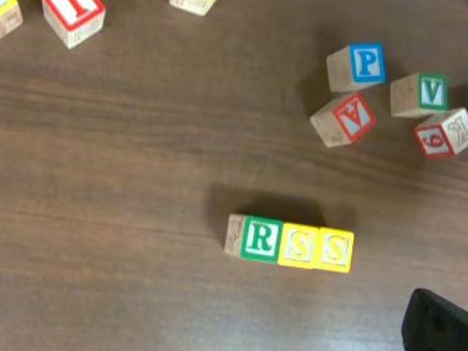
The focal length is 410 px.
Depth to the yellow cube located at [334, 248], please. (Unit: mm) Return JSON.
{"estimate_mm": 302}

I need to center on the yellow cube located at [334, 248]. Shift left or right? Return JSON.
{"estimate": "right"}

